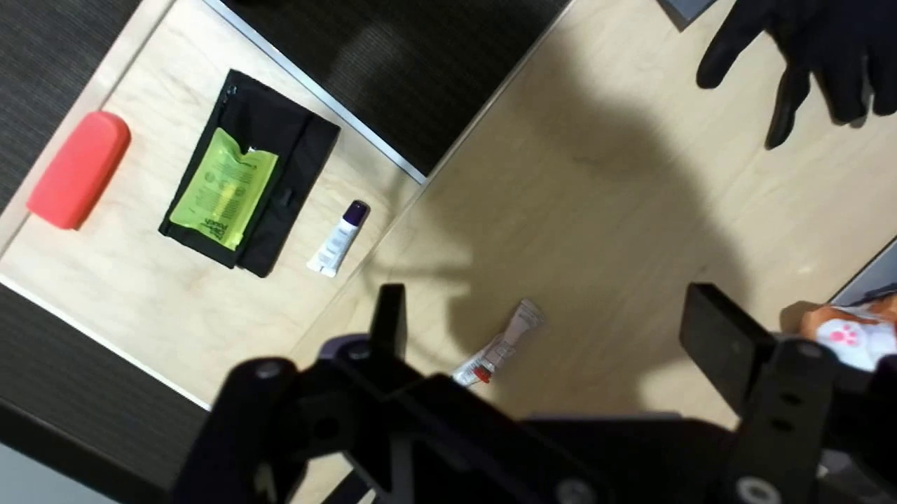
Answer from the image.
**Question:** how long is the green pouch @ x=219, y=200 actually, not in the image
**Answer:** Roughly 3.3 in.

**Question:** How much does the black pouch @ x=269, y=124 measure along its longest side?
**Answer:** It's 6.5 in long.

